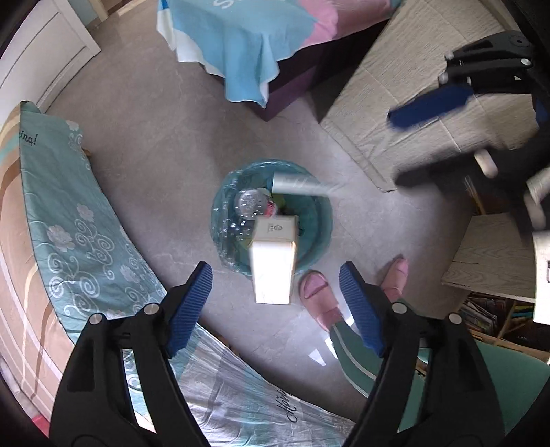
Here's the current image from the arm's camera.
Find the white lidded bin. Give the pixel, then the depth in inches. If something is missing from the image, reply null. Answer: null
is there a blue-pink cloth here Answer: yes
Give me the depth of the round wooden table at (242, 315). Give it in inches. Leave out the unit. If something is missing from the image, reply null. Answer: null
